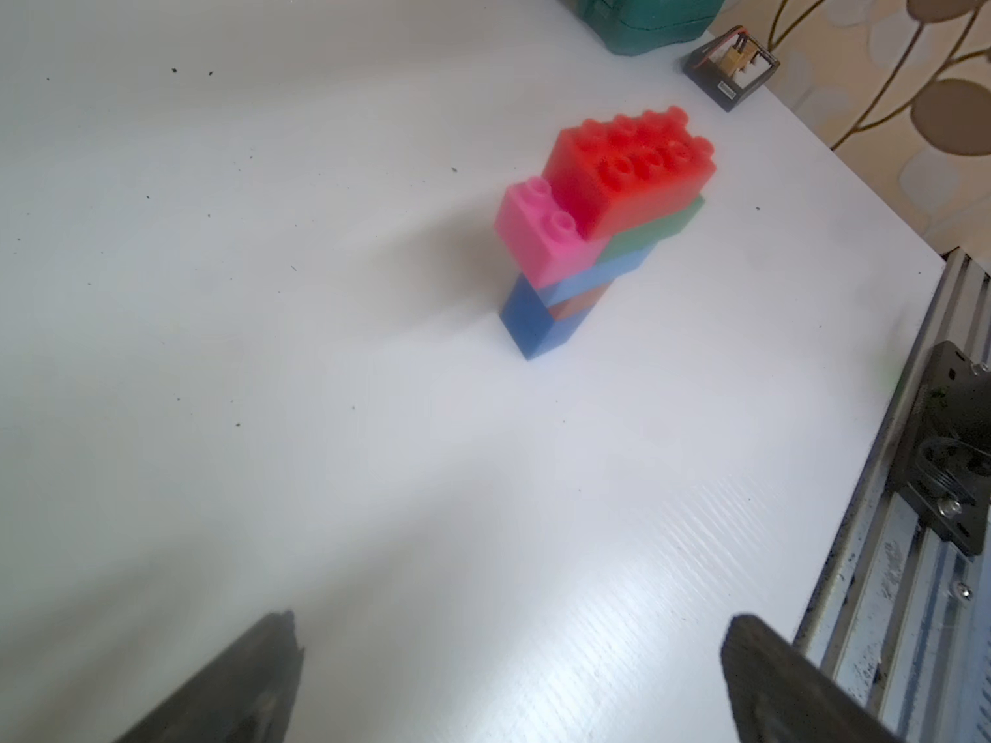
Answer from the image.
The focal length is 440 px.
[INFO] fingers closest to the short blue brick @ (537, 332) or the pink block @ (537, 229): The pink block.
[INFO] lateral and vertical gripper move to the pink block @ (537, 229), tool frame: 1.0 cm to the right; 6.3 cm up.
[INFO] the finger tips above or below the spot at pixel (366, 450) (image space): Below.
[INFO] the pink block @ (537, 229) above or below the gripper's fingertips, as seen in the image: Above.
